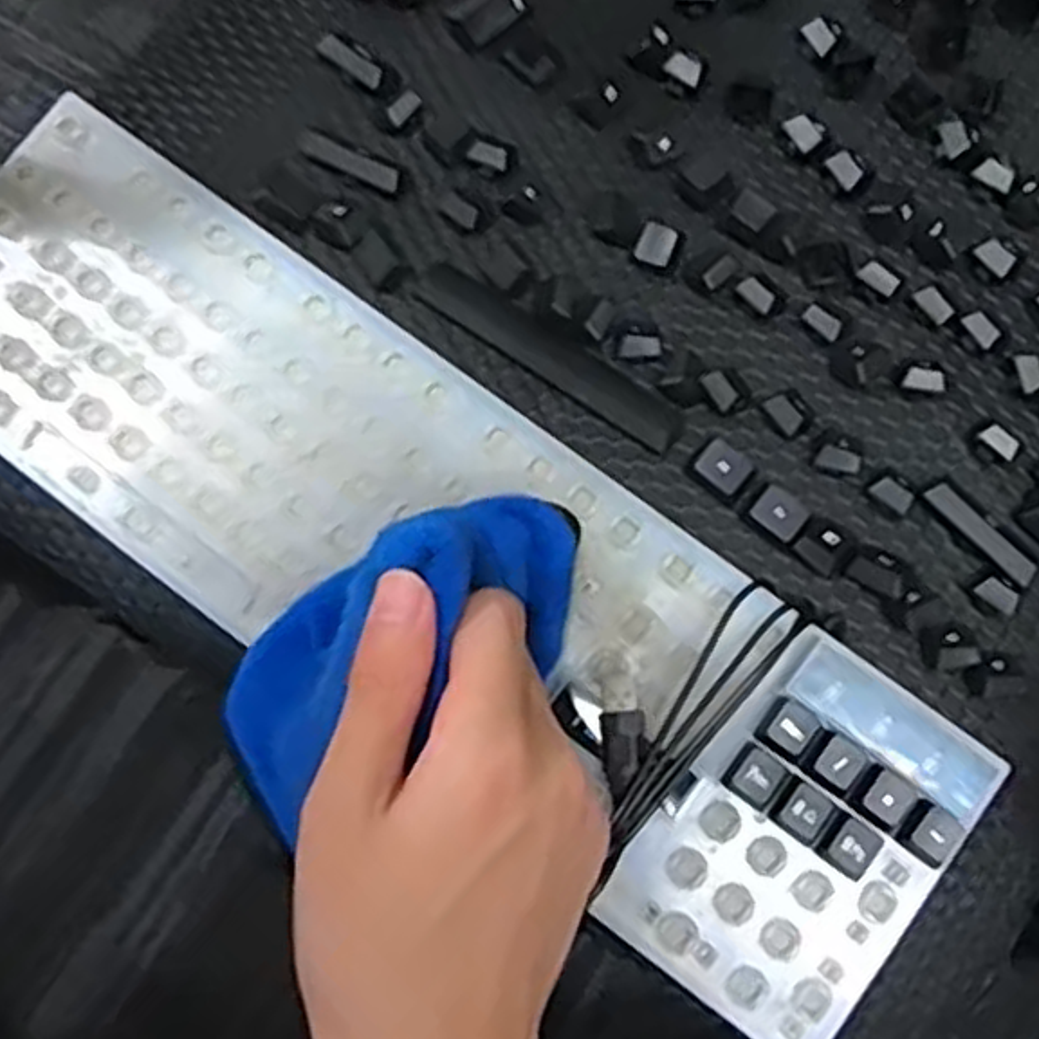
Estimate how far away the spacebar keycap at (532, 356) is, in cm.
41.7
